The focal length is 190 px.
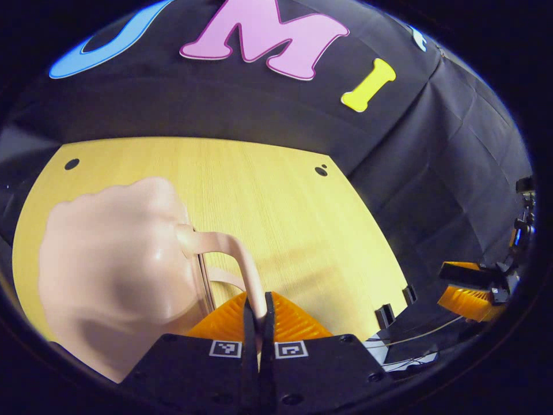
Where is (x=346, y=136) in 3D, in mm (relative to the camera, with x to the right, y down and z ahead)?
(275, -310, 629)

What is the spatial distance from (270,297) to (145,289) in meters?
0.091

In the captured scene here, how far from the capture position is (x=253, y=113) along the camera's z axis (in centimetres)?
46.2

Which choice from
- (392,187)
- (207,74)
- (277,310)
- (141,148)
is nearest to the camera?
(277,310)

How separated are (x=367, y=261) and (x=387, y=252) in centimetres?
15.3

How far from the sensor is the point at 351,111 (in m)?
0.517

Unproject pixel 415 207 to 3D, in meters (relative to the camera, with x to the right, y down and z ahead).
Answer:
(0.616, -0.002, 0.648)

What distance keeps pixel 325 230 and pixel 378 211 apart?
17.14 inches

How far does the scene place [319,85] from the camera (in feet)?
1.326

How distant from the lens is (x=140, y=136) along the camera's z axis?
40.2 cm

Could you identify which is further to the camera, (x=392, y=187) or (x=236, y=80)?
(x=392, y=187)

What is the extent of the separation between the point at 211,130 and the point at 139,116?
8.86 inches

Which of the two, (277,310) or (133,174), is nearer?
(277,310)

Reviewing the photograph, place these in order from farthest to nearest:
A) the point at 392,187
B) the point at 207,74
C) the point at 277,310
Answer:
the point at 392,187, the point at 207,74, the point at 277,310

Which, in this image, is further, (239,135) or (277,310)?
(239,135)

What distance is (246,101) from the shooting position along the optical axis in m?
0.414

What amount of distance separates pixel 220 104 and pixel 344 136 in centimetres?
46.5

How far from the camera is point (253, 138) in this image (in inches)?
22.33

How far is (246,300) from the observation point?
11.0cm

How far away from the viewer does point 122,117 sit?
0.303 metres

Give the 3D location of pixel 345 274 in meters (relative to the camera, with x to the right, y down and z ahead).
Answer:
(0.181, 0.194, 0.424)

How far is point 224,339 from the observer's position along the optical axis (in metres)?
0.065

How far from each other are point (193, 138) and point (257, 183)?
27.8 centimetres
